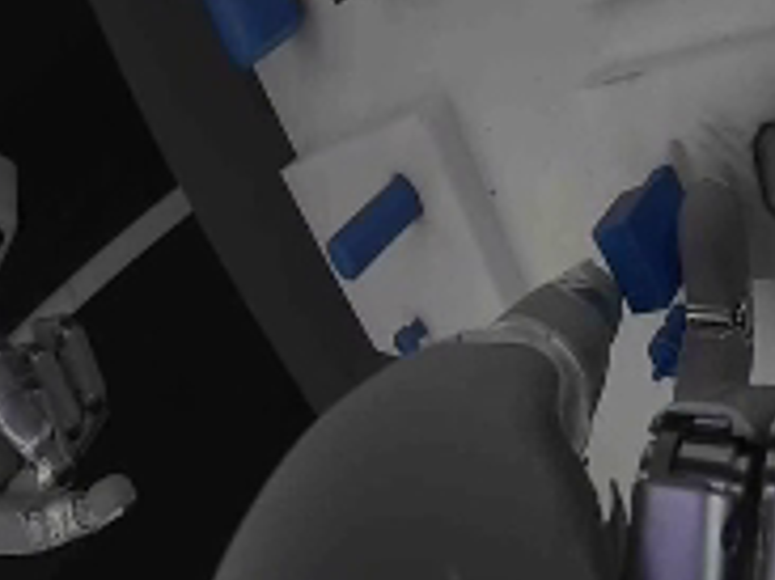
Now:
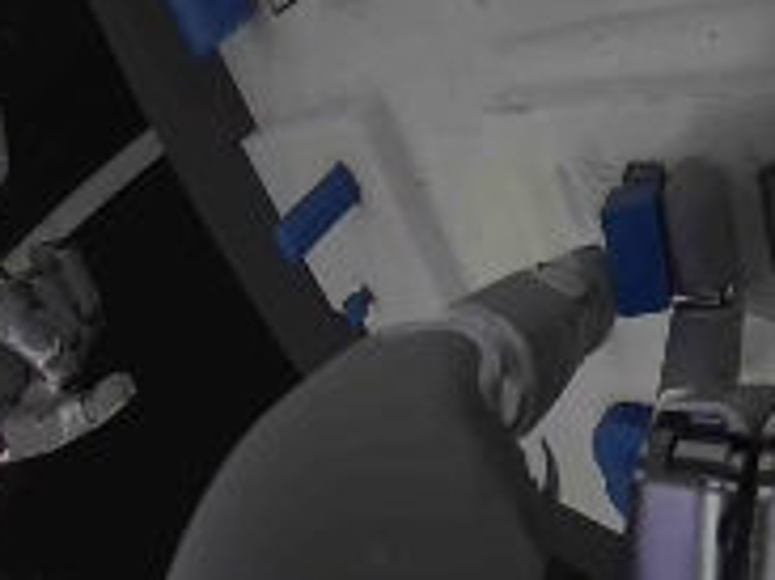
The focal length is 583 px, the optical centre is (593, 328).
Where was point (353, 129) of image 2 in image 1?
[416, 132]
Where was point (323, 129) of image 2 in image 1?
[379, 140]
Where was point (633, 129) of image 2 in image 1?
[768, 84]
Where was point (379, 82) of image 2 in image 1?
[447, 80]
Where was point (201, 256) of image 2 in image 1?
[223, 322]
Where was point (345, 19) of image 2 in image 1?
[410, 12]
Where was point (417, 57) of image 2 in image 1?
[497, 42]
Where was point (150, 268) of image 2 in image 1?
[172, 335]
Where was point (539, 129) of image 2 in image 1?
[654, 97]
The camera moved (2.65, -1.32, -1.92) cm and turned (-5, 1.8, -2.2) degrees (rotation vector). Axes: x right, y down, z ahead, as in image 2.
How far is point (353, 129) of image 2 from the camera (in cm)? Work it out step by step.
In image 1: (416, 132)
Lens distortion: too large to triangulate
Depth by eye ≈ 20.6 cm
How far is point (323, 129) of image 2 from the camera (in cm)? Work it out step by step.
In image 1: (379, 140)
Lens distortion: too large to triangulate
Depth by eye ≈ 21.9 cm
